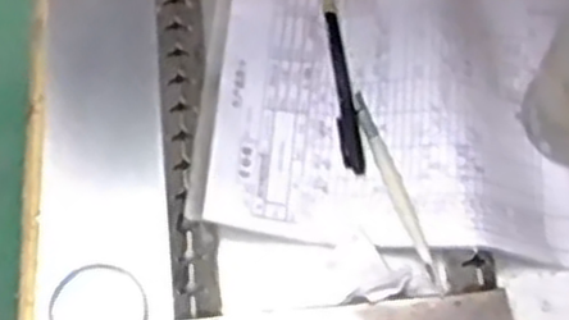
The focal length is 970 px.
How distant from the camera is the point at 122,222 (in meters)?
0.605

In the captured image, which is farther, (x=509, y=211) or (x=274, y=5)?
(x=274, y=5)

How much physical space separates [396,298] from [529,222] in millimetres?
109

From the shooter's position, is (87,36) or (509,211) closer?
(509,211)

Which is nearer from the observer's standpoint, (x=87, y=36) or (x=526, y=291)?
(x=526, y=291)

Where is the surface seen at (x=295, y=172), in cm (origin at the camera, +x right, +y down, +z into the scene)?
(0.7, 0.8, 62.0)

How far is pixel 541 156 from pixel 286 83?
0.175m

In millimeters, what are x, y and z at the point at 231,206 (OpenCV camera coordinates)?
(-33, 29, 596)

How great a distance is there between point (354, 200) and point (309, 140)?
0.051 metres

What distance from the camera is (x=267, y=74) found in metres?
0.645

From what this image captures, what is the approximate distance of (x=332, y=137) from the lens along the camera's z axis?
62.8 centimetres

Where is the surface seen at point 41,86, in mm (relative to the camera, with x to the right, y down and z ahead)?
(-161, -49, 648)

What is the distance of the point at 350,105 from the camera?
24.91 inches

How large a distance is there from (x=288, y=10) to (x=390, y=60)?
0.082 meters

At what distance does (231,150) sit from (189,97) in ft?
0.141

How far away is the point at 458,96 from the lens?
24.38 inches

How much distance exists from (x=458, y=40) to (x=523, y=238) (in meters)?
0.138

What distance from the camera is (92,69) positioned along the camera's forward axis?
2.173 feet

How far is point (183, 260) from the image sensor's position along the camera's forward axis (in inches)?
22.93

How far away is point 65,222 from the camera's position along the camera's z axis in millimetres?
606

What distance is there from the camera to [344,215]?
0.606 meters
